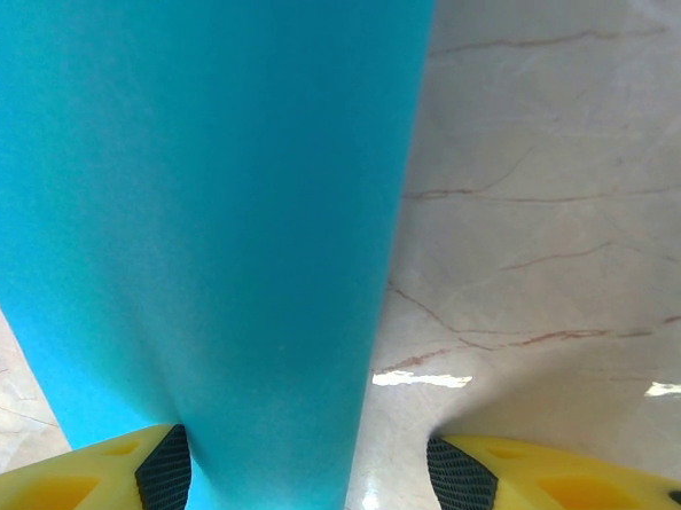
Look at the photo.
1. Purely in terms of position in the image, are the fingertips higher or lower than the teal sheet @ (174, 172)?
Lower.
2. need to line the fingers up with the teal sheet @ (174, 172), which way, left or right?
Left.
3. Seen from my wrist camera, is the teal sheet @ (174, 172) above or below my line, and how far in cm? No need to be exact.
Up by 6 centimeters.
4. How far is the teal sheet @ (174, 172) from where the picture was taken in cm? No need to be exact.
Around 7 centimeters.
